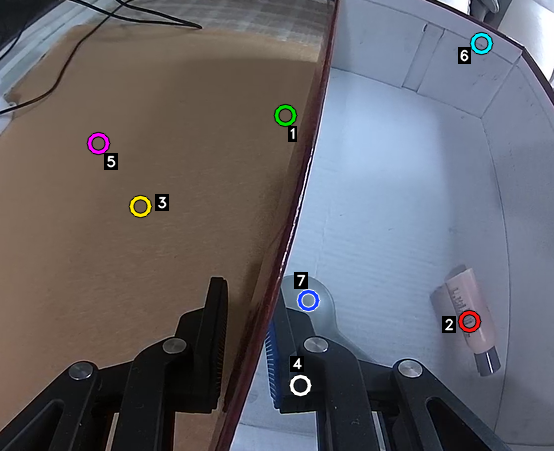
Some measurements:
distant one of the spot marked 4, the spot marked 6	the spot marked 6
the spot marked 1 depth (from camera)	232 mm
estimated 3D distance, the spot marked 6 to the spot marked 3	314 mm
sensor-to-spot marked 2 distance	160 mm
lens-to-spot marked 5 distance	204 mm
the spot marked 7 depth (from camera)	162 mm
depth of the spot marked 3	185 mm
